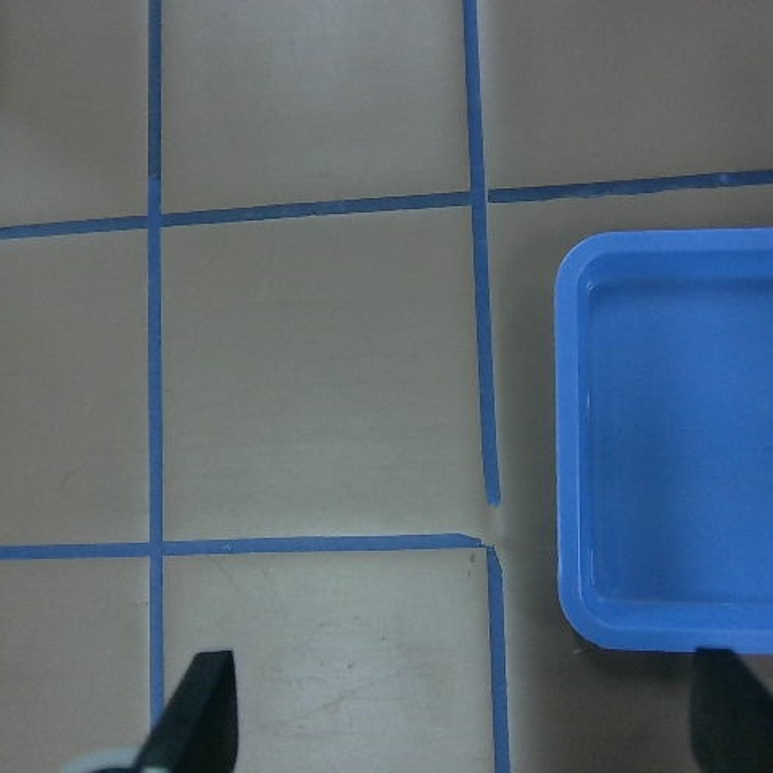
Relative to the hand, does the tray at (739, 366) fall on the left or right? right
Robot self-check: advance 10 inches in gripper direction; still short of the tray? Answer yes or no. Yes
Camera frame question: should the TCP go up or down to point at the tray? up
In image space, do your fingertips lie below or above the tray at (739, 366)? Below
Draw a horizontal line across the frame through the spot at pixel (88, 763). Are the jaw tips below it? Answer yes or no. No
